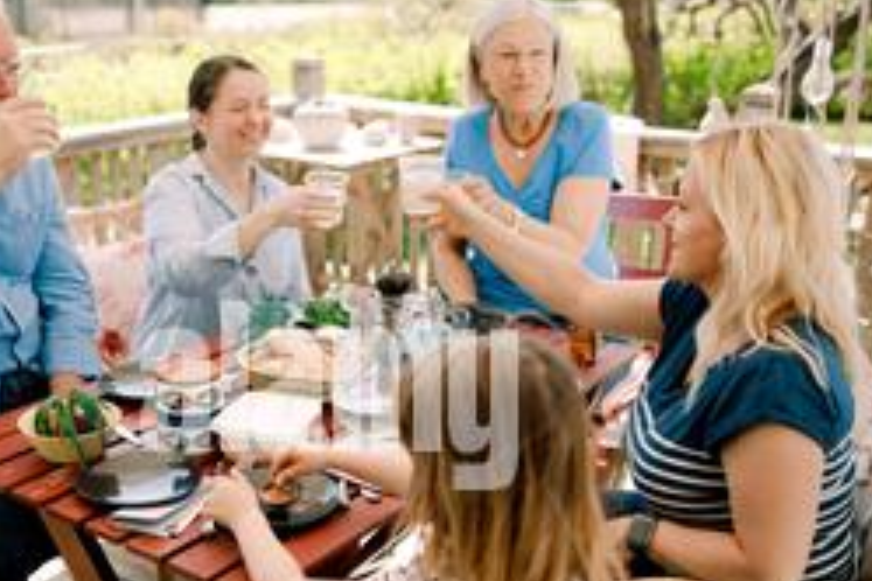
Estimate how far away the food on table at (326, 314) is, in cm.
233.8
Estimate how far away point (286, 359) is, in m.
2.16
